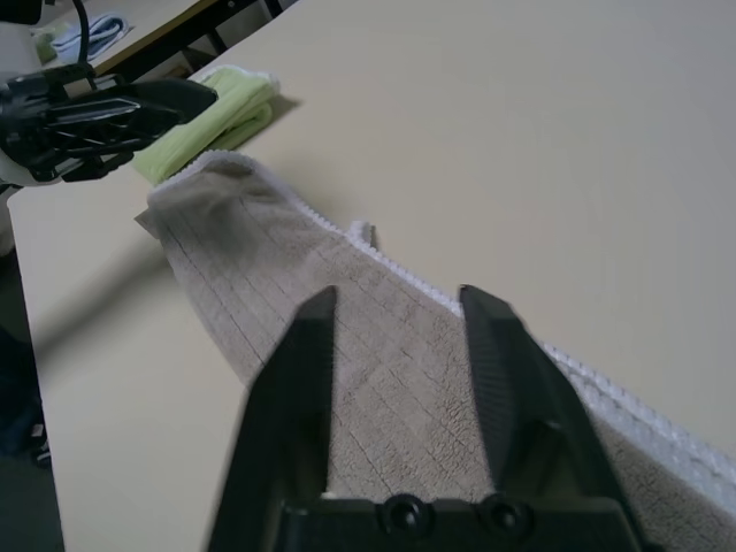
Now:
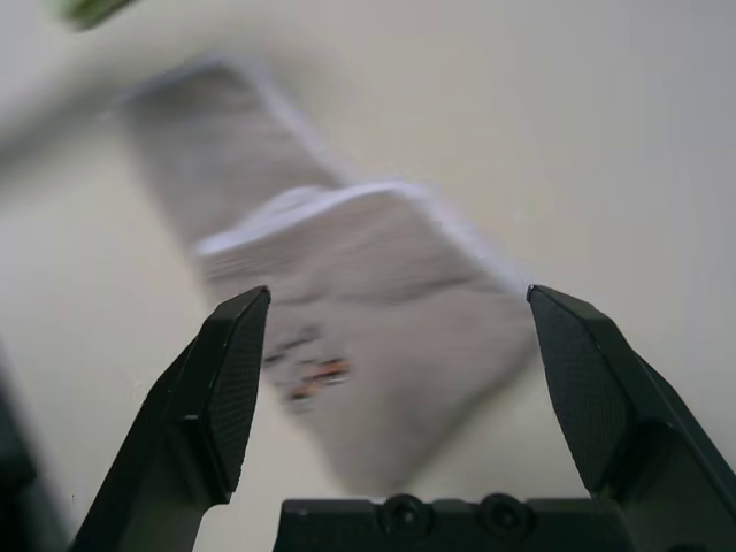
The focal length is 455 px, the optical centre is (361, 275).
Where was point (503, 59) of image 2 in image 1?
[477, 156]
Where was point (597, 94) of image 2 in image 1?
[566, 173]
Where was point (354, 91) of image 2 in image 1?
[350, 199]
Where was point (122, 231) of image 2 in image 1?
[144, 345]
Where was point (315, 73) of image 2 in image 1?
[315, 189]
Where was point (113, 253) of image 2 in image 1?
[135, 366]
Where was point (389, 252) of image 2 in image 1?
[391, 335]
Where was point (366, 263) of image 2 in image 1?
[370, 349]
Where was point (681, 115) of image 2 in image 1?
[646, 179]
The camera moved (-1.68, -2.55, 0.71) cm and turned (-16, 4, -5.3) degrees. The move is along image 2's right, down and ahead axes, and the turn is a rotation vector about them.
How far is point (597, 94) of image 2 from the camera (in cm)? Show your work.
Same point in image 1: (566, 173)
Lens distortion: small
Without the rotation = (566, 173) rotated by (16, -4, 5.3) degrees = (563, 53)
Parallax in y = 53 − 94 = -41 px
Pixels from centre = 53 − 275 = -222 px
Depth = (focal length × move down − pixels from centre × move ahead) / parallax = (455 × (-2.55) − (-222) × 0.71) / (-41) = (-1160.25 − (-157.62)) / (-41) = -1002.63 / (-41) = 24.5 cm
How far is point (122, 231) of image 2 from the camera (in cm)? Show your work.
Same point in image 1: (144, 345)
Lens distortion: small
Without the rotation = (144, 345) rotated by (16, -4, 5.3) degrees = (103, 195)
Parallax in y = 195 − 231 = -36 px
Pixels from centre = 195 − 275 = -80 px
Depth = (focal length × move down − pixels from centre × move ahead) / parallax = (455 × (-2.55) − (-80) × 0.71) / (-36) = (-1160.25 − (-56.8)) / (-36) = -1103.45 / (-36) = 30.7 cm
